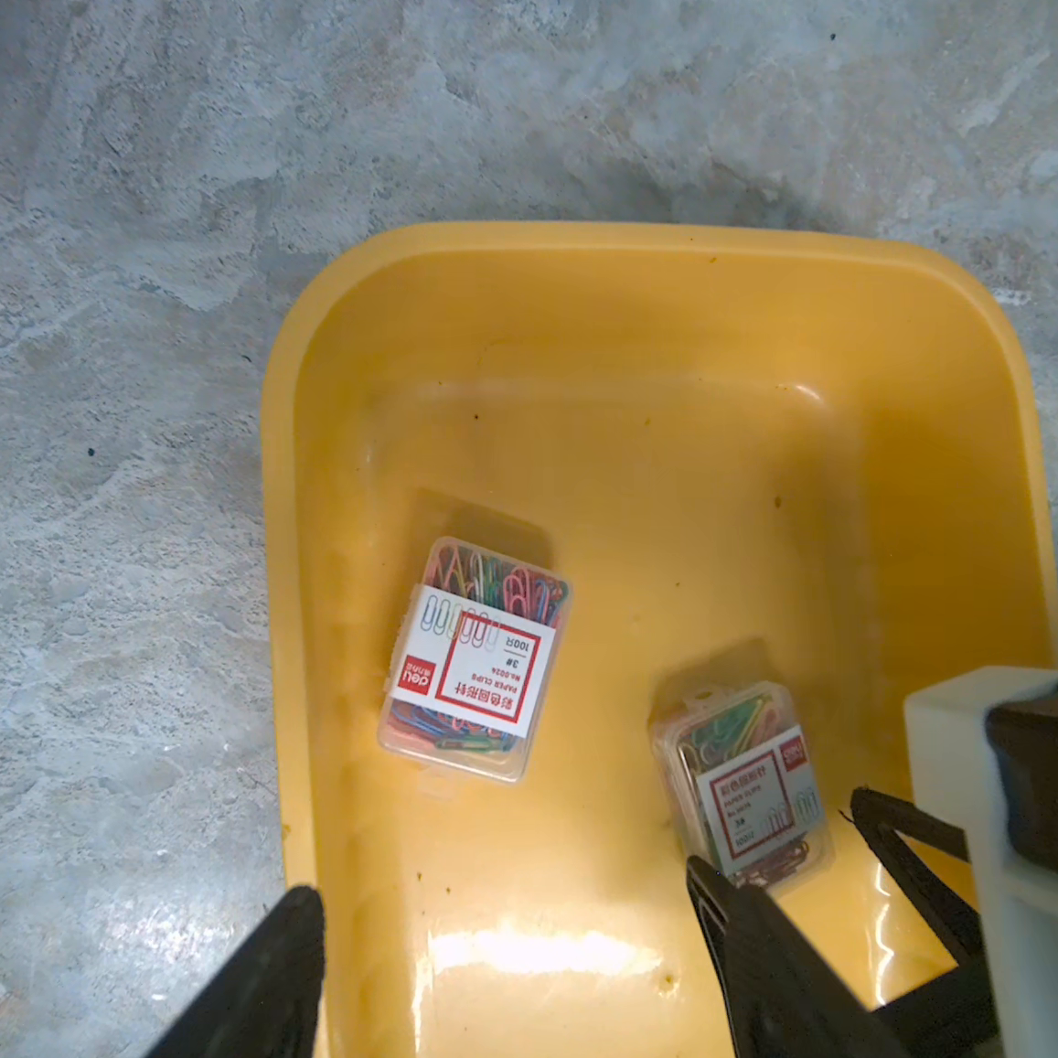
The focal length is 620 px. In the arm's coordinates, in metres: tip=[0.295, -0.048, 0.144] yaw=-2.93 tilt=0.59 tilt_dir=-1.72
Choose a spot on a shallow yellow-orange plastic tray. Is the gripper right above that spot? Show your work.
Shallow yellow-orange plastic tray: at (726, 421)
Going straight down, the gripper lands at: (446, 750)
Offset right in the image ≈ 0.120 m
Offset up in the image ≈ 0.117 m
Image right, in the arm's axes = (cos(yaw), sin(yaw)) = (cos(-2.93), sin(-2.93)) = (-0.978, -0.210)
Image up, in the arm's axes = (-sin(yaw), cos(yaw)) = (0.210, -0.978)
Move = offset right × image right + offset up × image up = 0.120 × (-0.978, -0.210) + 0.117 × (0.210, -0.978) = (-0.093, -0.140) m
New position = tip + move = (0.295, -0.048) + (-0.093, -0.140) = (0.202, -0.188) m
Length of the move = √((-0.093)² + (-0.140)²) = 0.168 m
Lined up (within 0.02 m)? 0.168 ≥ 0.02, so no
